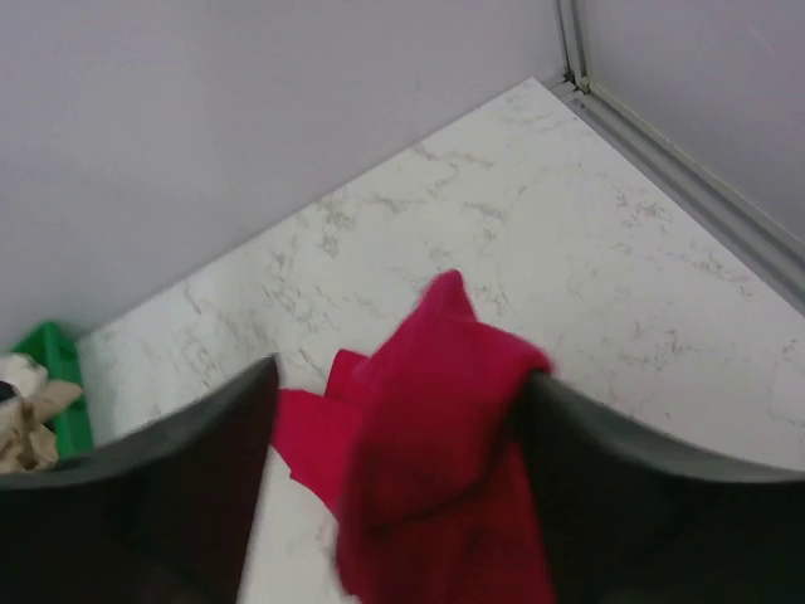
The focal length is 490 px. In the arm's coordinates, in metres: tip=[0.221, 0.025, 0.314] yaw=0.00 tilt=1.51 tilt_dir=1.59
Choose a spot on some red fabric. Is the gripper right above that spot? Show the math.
Red fabric: at (406, 449)
Where the gripper would land: (560, 547)
Offset right in the picture ≈ 0.004 m
Offset up in the picture ≈ -0.025 m (measured in the arm's xy plane; from this camera angle, the point appears above the landing spot)
Picture right, in the arm's axes = (cos(yaw), sin(yaw)) = (cos(0.00), sin(0.00)) = (1.000, 0.000)
Picture up, in the arm's axes = (-sin(yaw), cos(yaw)) = (0.000, 1.000)
Move = offset right × picture right + offset up × picture up = 0.004 × (1.000, 0.000) + (-0.025) × (0.000, 1.000) = (0.004, -0.025) m
Target = tip + move = (0.221, 0.025) + (0.004, -0.025) = (0.225, 0.000) m
Length of the move = √(0.004² + (-0.025)²) = 0.025 m
Lined up (within 0.02 m)? 0.025 ≥ 0.02, so no
